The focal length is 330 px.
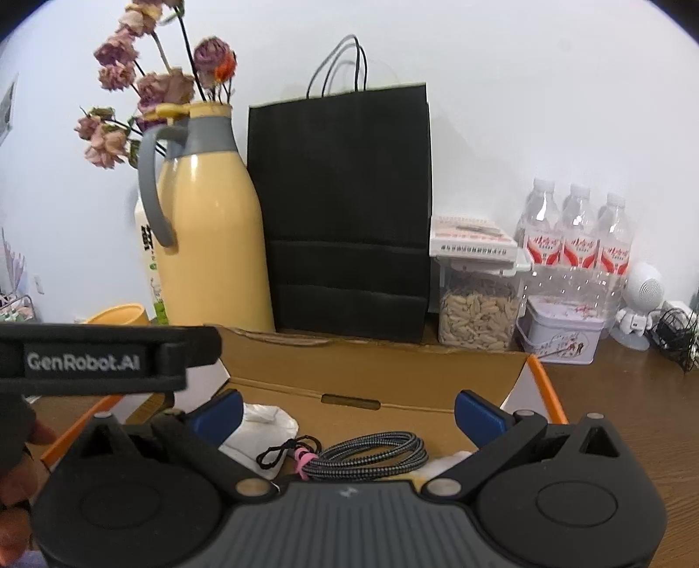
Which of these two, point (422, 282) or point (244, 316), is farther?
point (422, 282)

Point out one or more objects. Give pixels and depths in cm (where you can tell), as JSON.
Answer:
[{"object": "white cloth", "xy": [262, 431]}, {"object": "box", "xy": [376, 367], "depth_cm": 29.2}, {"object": "clear seed jar", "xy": [479, 313]}, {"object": "coiled braided cable", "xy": [371, 455]}, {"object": "small tin", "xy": [564, 332], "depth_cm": 34.2}, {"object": "thin black cord", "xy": [281, 451]}]

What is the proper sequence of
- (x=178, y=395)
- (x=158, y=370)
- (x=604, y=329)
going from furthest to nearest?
1. (x=604, y=329)
2. (x=178, y=395)
3. (x=158, y=370)

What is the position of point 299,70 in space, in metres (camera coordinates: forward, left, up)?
(0.419, 0.083, 0.404)

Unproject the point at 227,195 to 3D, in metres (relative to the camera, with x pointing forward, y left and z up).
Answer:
(0.310, 0.129, 0.126)

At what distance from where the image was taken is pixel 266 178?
411 millimetres

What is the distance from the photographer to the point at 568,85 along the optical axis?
31.4 cm

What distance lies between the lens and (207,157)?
0.293 metres

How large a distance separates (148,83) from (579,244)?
622 mm

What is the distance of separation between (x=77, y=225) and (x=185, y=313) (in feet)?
2.704

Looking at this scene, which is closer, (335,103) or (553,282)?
(335,103)

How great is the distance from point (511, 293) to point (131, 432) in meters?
0.380

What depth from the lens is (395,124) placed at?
32.6cm

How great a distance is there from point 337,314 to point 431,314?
13.0 centimetres

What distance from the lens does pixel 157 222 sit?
0.268m

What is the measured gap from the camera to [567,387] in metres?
0.309

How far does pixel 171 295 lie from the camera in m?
0.330

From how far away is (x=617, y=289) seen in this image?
0.368 metres
